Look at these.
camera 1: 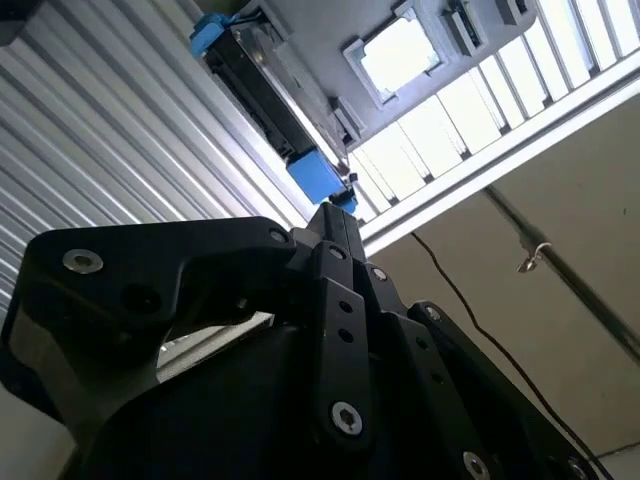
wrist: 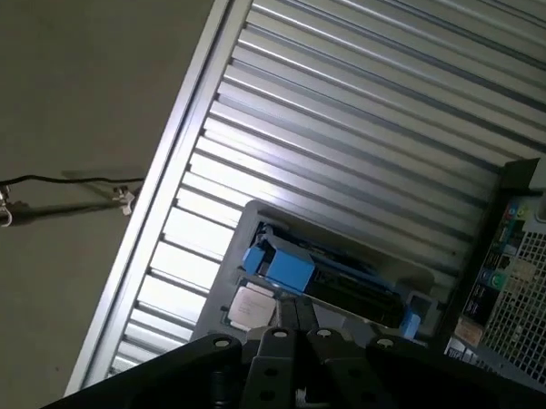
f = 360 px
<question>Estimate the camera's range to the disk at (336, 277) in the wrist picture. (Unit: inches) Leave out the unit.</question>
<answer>9.1</answer>
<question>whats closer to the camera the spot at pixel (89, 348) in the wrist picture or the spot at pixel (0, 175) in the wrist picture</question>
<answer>spot at pixel (89, 348) in the wrist picture</answer>
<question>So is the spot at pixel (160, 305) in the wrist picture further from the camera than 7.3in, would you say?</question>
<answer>yes</answer>
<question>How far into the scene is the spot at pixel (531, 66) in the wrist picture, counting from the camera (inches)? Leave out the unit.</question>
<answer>14.8</answer>
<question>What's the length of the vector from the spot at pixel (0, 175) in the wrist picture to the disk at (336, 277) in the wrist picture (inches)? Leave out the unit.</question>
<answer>51.2</answer>
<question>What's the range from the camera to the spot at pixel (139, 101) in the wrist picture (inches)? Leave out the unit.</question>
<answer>44.9</answer>
